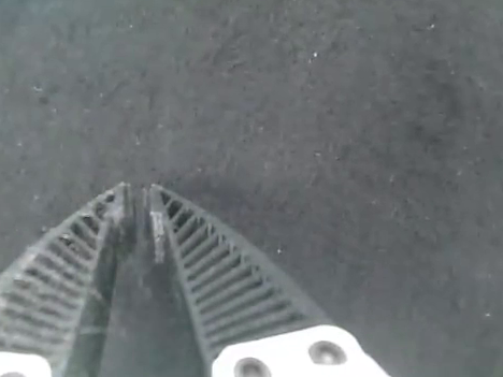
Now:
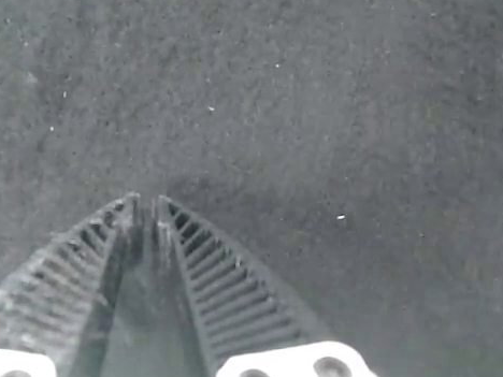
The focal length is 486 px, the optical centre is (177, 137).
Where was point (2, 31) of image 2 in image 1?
[16, 182]
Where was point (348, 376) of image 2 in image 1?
on the gripper
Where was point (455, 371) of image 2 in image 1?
out of view
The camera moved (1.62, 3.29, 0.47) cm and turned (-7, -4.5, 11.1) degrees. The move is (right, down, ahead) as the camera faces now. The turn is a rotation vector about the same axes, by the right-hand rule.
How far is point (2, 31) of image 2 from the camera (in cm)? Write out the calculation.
Same point in image 1: (16, 182)
Lens distortion: small
Without the rotation = (16, 182) rotated by (7, 4.5, -11.1) degrees = (64, 148)
Disparity in y = 148 - 31 = 117 px
Pixels from centre = 148 - 137 = 11 px
Depth = (focal length × move down - pixels from centre × move ahead) / disparity = (486 × 3.29 - 11 × 0.47) / 117 = (1598.94 - 5.17) / 117 = 1593.77 / 117 = 13.6 cm
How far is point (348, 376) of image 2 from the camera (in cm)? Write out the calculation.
Same point in image 1: it moves with the camera, so can't triangulate
Estimated depth ≈ 7.8 cm
